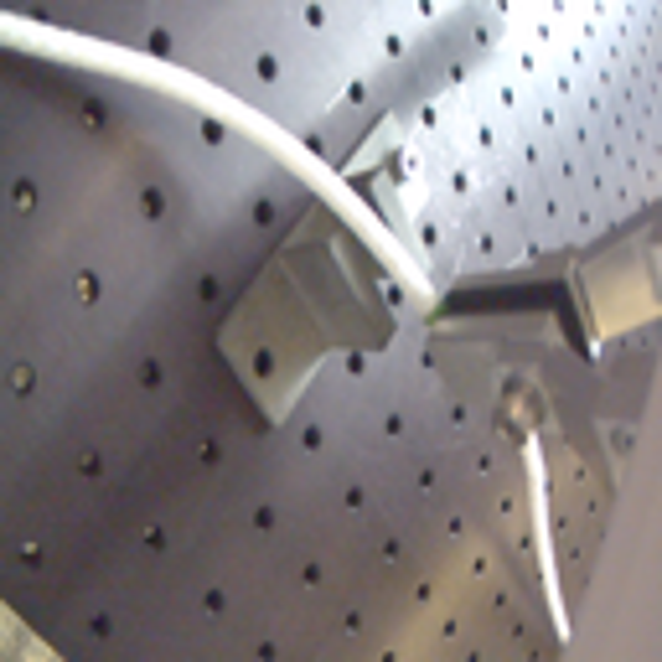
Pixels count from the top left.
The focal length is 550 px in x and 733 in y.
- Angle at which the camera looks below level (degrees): 55°
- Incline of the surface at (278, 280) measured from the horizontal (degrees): 1°
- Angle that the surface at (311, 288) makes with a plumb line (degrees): 0°
